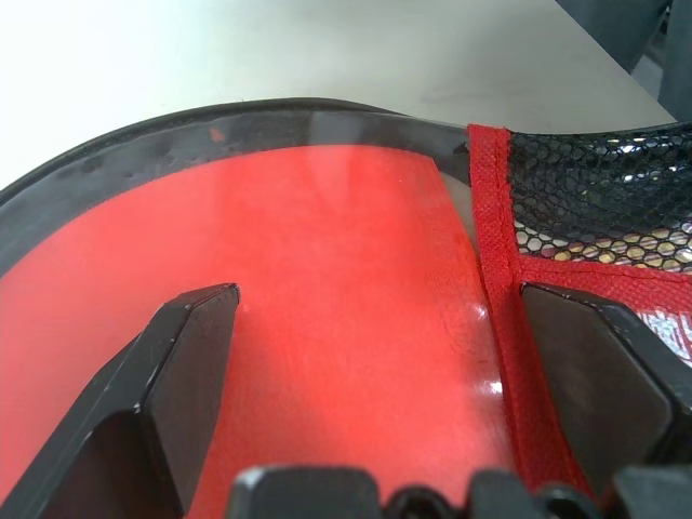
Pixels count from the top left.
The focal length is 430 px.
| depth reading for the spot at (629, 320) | 7.2 centimetres |
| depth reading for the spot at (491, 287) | 10.7 centimetres |
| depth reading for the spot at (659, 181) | 11.4 centimetres |
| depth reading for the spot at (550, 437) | 8.4 centimetres |
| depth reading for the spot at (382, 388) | 9.9 centimetres |
